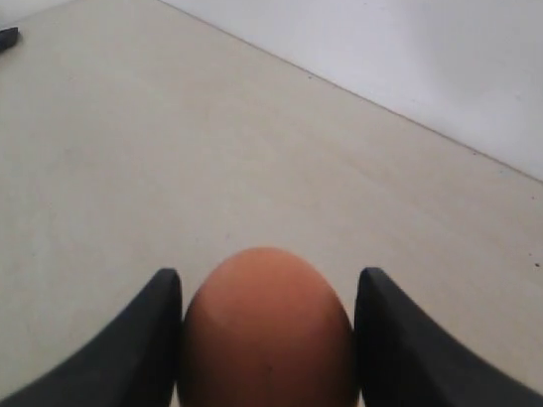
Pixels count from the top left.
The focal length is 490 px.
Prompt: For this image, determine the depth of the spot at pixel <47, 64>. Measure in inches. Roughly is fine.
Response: 21 in.

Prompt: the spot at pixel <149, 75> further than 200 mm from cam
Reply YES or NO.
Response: YES.

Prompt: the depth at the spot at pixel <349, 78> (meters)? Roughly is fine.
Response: 0.37 m.

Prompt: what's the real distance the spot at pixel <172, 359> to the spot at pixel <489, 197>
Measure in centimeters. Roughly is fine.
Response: 23 cm.

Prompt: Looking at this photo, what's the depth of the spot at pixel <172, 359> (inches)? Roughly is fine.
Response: 4 in.

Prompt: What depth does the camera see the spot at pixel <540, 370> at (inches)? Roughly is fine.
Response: 8 in.

